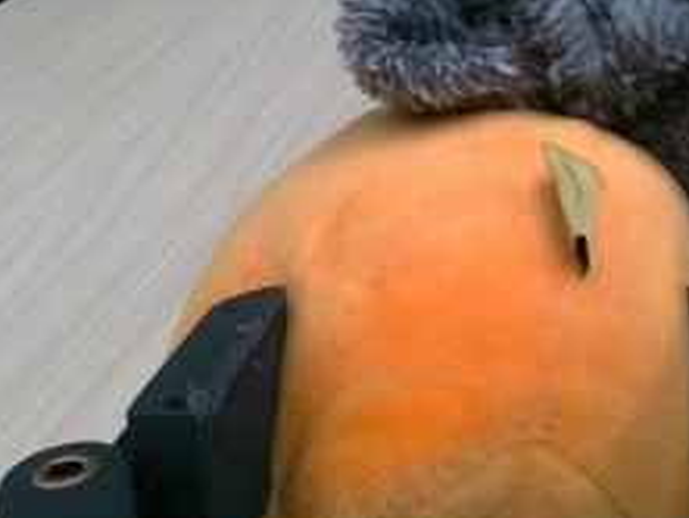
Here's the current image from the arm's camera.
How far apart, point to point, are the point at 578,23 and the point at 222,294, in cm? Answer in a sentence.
Between the point at 578,23 and the point at 222,294, the distance is 7.2 cm.
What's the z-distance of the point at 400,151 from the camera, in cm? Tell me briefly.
The depth of the point at 400,151 is 10.6 cm.
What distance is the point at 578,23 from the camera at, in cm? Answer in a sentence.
From where the picture was taken, the point at 578,23 is about 10.9 cm away.
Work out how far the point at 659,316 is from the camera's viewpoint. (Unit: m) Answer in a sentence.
From the lens, the point at 659,316 is about 0.081 m away.
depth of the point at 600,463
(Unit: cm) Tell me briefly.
The point at 600,463 is at a depth of 8.5 cm.
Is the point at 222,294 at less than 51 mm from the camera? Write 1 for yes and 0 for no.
0
